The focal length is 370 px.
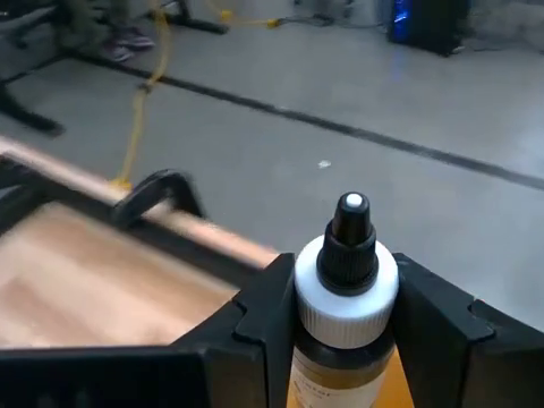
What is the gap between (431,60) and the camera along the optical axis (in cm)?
219.3

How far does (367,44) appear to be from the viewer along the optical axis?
2.400 m

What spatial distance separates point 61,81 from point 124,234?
2446 mm

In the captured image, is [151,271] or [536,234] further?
[536,234]

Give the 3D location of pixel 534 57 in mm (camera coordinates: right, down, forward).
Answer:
(1645, -924, 2128)

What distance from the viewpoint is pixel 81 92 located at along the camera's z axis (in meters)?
2.260

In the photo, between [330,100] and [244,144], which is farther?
[330,100]

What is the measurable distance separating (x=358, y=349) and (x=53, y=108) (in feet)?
8.083

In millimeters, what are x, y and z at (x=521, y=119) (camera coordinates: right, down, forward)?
(1259, -427, 1719)

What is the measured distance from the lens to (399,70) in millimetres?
2136

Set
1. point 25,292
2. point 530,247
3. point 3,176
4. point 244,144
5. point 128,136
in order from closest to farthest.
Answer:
point 25,292 < point 3,176 < point 530,247 < point 244,144 < point 128,136

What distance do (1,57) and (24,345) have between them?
3.094 m

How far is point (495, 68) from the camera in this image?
2072 mm

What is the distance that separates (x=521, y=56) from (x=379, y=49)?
0.896 meters

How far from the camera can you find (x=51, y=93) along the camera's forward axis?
227.6 cm

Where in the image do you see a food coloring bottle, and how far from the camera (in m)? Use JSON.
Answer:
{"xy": [345, 297], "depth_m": 0.086}

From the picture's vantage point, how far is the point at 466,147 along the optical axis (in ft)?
5.291

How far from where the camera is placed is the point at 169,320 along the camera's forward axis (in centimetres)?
28.6
